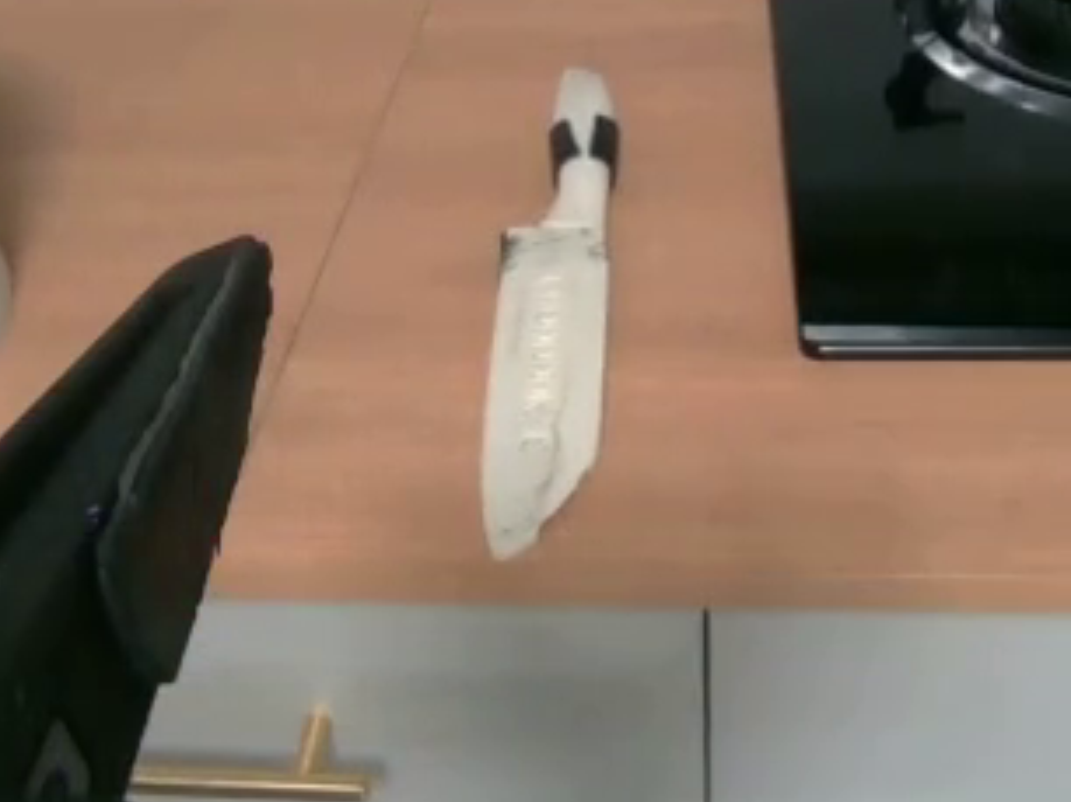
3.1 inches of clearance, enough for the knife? Yes
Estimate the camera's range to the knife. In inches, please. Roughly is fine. ~16 inches
